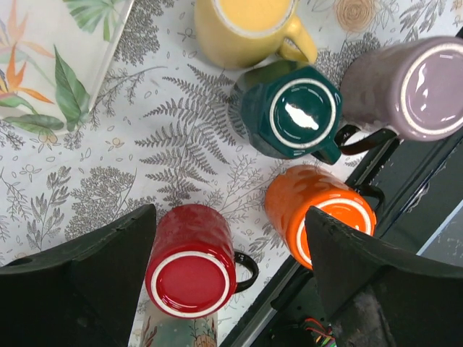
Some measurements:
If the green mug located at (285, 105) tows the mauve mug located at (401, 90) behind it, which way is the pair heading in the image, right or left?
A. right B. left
B

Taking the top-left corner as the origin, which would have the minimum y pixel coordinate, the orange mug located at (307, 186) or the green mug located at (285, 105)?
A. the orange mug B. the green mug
B

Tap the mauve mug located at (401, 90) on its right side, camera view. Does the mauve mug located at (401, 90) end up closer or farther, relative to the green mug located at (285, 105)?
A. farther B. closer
B

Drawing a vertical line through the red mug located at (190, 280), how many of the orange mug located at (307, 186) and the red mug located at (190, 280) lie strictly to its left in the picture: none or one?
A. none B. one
A

